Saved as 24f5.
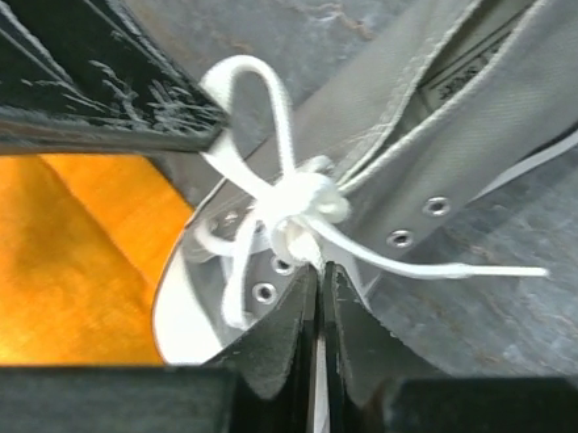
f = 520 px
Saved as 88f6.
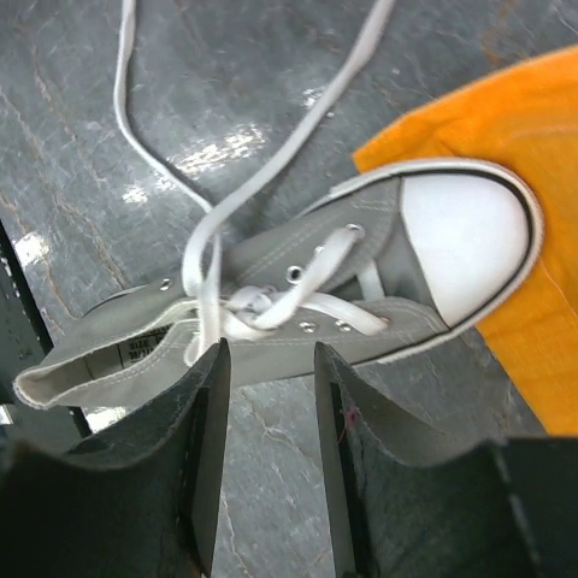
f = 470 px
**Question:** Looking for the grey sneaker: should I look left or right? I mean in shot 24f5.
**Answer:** right

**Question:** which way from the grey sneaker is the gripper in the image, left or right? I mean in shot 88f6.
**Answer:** left

